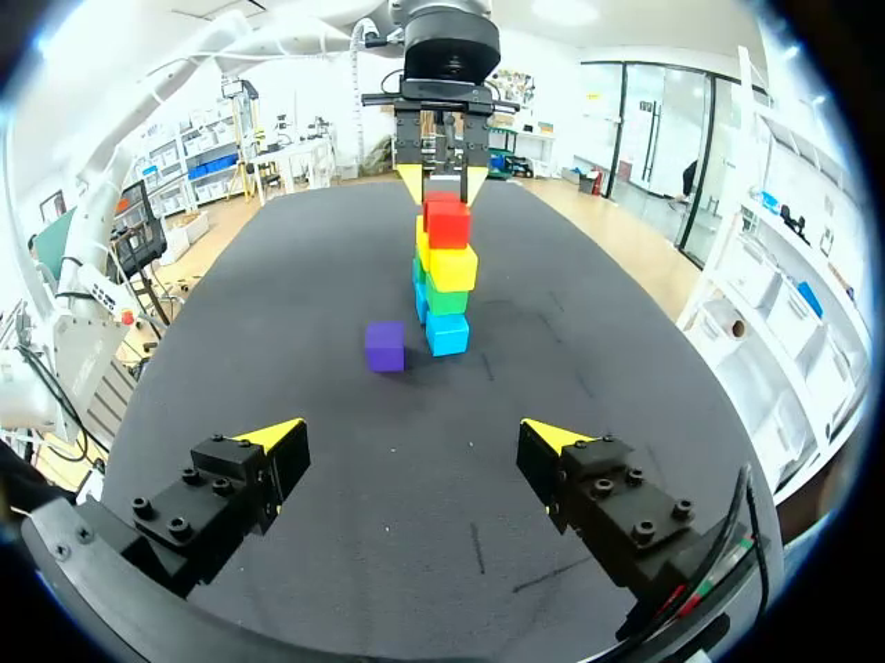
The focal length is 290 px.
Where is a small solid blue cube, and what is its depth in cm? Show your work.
Position in the image: (447, 330)
Opposite edges: (448, 315), (448, 354)
Size in the image = 354 − 315 = 39 px
Actual size ≈ 3.4 cm
Depth = focal length × actual size ÷ size in the image = 290 × 3.4 ÷ 39 = 25.3 cm
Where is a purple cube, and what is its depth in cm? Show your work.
Position in the image: (385, 337)
Opposite edges: (385, 322), (385, 372)
Size in the image = 372 − 322 = 50 px
Actual size ≈ 4.1 cm
Depth = focal length × actual size ÷ size in the image = 290 × 4.1 ÷ 50 = 23.8 cm
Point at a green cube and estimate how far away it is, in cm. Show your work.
Position in the image: (444, 303)
Opposite edges: (427, 294), (468, 294)
Size in the image = 468 − 427 = 41 px
Actual size ≈ 3.3 cm
Depth = focal length × actual size ÷ size in the image = 290 × 3.3 ÷ 41 = 23.3 cm
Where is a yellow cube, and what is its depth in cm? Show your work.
Position in the image: (452, 265)
Opposite edges: (429, 271), (477, 267)
Size in the image = √((477 − 429)² + (271 − 267)²) = 48 px
Actual size ≈ 3.7 cm
Depth = focal length × actual size ÷ size in the image = 290 × 3.7 ÷ 48 = 22.4 cm
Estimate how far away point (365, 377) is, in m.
0.238
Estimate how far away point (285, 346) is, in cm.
26.3
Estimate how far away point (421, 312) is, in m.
0.285
